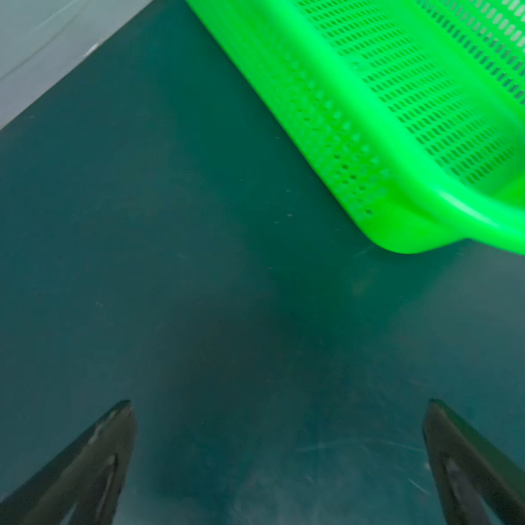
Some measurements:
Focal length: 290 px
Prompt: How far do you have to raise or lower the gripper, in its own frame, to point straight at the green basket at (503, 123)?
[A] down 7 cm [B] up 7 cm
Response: B

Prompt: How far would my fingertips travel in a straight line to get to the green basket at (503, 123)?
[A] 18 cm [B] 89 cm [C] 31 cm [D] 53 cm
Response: C

